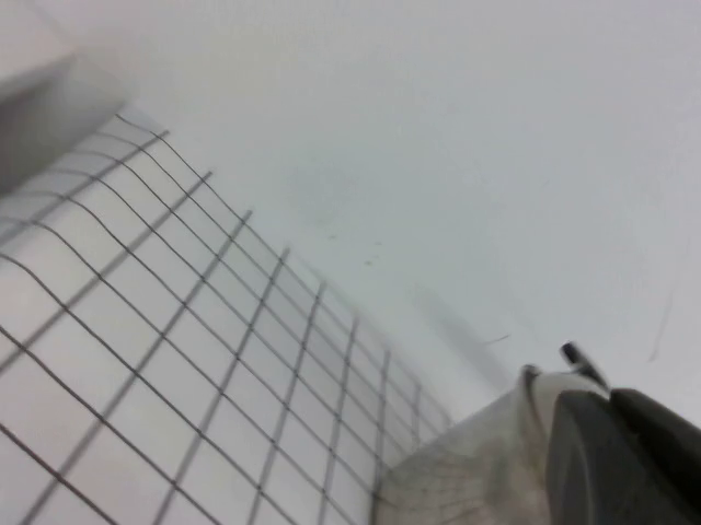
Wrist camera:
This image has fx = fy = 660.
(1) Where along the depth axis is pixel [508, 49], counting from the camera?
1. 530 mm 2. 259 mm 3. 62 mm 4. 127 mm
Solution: 1. 530 mm
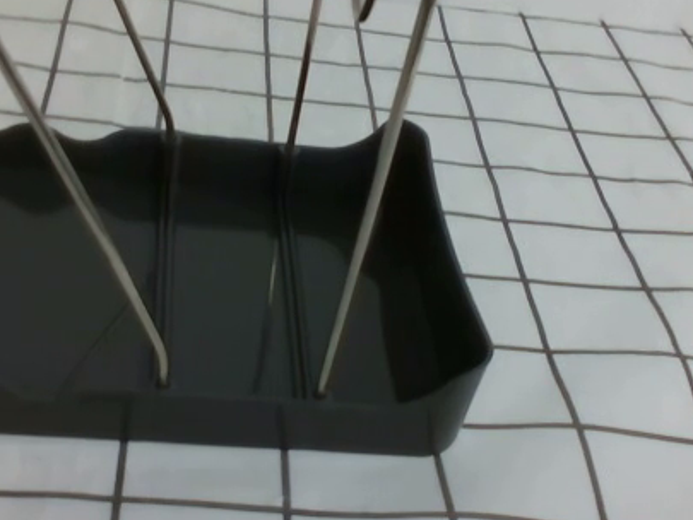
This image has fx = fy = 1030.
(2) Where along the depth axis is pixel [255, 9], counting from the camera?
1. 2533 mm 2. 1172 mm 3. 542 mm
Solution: 3. 542 mm
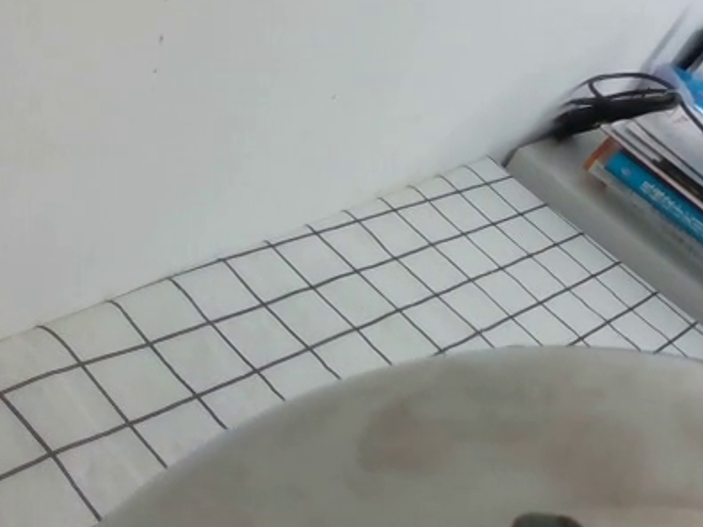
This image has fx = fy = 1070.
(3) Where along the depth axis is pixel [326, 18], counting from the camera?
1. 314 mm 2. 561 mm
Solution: 2. 561 mm
